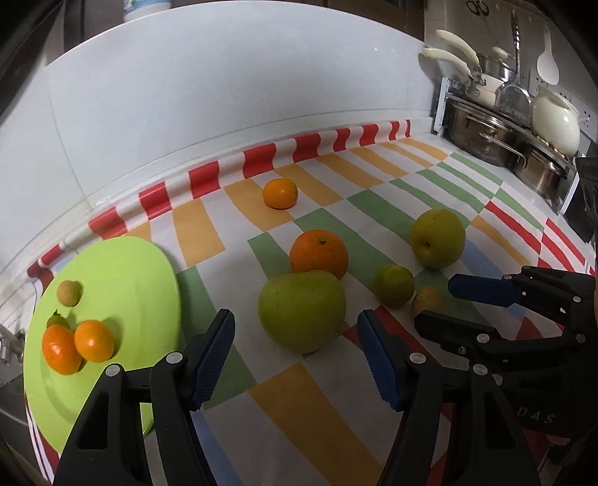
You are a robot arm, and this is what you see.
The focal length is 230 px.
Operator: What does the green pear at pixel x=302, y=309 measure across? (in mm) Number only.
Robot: 46
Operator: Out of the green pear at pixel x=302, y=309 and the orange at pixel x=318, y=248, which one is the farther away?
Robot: orange
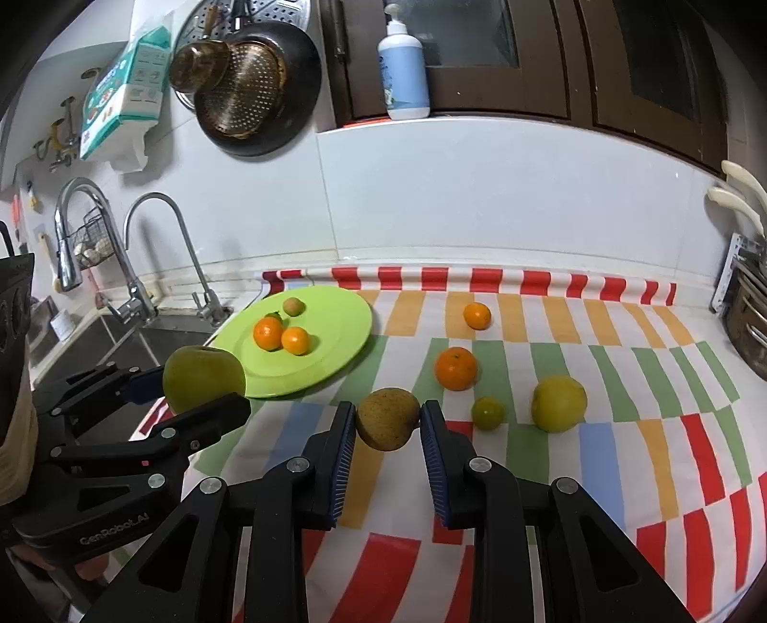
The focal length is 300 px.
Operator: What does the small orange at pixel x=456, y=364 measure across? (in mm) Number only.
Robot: 40
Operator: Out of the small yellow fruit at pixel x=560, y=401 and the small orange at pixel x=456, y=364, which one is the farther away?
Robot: small orange
